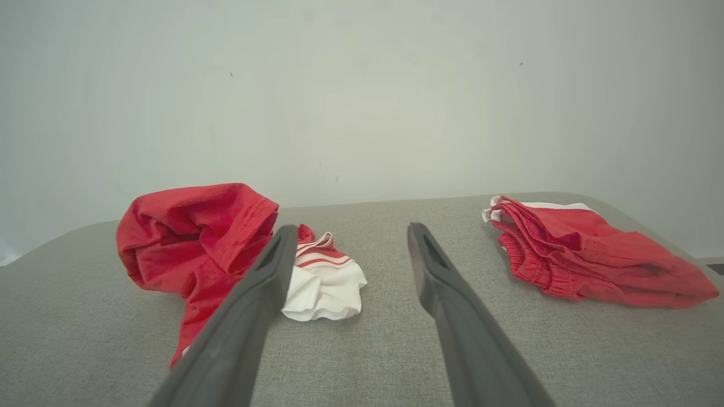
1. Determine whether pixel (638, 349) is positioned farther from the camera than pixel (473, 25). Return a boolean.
false
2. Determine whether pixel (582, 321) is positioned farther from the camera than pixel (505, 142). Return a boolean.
false
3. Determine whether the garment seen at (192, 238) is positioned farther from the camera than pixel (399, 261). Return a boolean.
false
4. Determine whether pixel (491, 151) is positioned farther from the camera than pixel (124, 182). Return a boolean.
false
